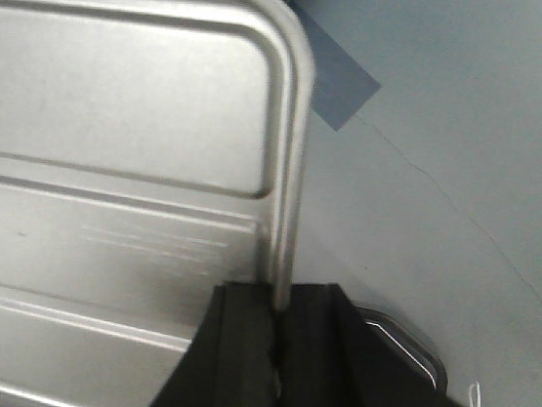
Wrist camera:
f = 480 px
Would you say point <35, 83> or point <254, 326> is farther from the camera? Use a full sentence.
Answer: Comparing point <35, 83> with point <254, 326>, the object at greater depth is point <35, 83>.
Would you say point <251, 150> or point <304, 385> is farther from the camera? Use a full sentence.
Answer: Comparing point <251, 150> with point <304, 385>, the object at greater depth is point <251, 150>.
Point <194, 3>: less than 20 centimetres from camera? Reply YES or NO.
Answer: YES
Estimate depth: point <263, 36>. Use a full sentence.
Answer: From where the picture was taken, point <263, 36> is about 9.9 centimetres away.
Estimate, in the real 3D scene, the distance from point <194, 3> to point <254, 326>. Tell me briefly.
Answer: The estimated distance from point <254, 326> to point <194, 3> is 6.6 centimetres.
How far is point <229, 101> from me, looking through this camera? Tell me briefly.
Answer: Judging by eye, point <229, 101> is 10.7 centimetres from the camera.
